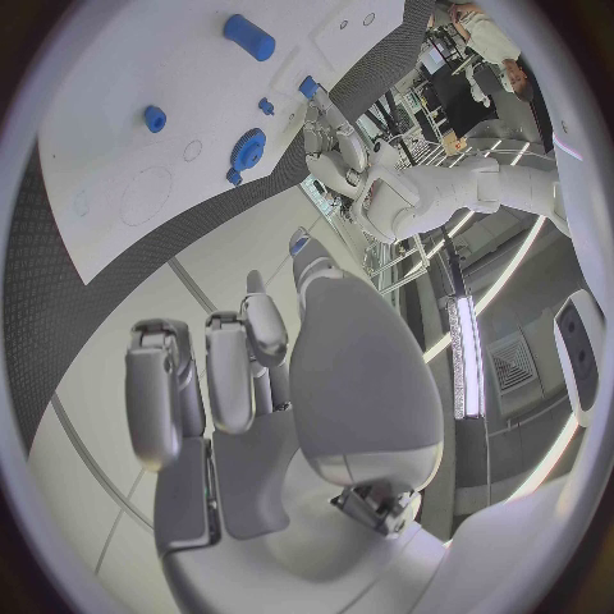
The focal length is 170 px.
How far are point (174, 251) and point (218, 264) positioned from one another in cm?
76.0

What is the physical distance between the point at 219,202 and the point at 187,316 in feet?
2.551

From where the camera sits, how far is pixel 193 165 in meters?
0.161

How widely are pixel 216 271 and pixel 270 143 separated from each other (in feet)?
2.812

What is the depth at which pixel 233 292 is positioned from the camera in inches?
41.48

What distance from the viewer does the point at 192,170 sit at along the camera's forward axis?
0.546ft

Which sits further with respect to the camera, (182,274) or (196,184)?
(182,274)

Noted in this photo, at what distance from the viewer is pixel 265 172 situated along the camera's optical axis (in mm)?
355

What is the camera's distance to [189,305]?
87.5cm

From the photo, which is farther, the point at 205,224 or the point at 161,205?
the point at 205,224

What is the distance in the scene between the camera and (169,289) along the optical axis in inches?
30.66

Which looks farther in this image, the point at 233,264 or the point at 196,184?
the point at 233,264

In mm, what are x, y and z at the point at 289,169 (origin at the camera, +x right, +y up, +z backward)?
(-34, 341, -471)

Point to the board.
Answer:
(127,77)

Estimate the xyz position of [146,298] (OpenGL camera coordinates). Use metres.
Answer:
(-0.789, 0.031, -0.671)

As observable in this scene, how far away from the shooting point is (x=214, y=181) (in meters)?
0.223

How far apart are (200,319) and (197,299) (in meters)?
0.093

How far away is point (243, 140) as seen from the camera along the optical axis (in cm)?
19.2
